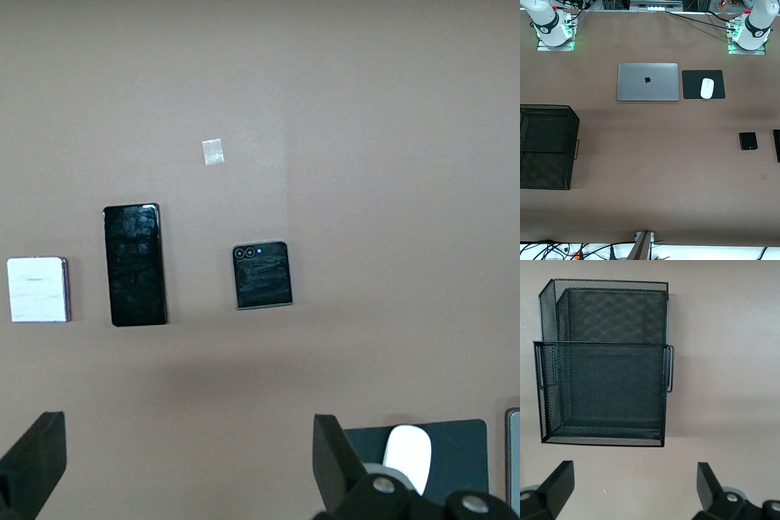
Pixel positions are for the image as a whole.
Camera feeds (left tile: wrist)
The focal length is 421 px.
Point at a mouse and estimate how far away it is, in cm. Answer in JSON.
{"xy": [408, 454], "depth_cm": 54.0}
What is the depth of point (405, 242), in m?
0.535
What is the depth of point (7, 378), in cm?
56.8
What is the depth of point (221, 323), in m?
0.553
